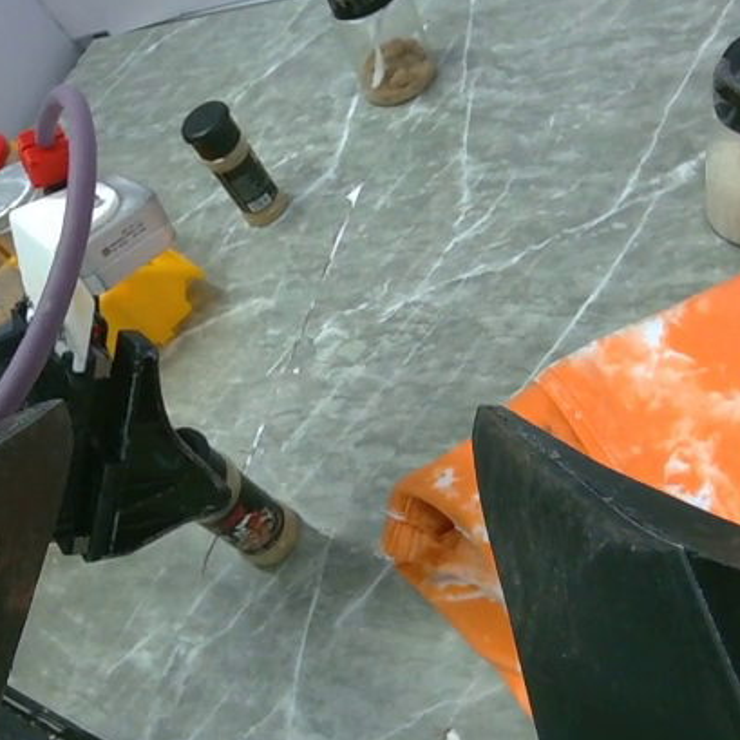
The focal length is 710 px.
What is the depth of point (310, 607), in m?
0.40
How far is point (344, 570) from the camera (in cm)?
40.6
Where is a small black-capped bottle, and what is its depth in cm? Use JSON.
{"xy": [212, 131], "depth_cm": 52.0}
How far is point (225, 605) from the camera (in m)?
0.43
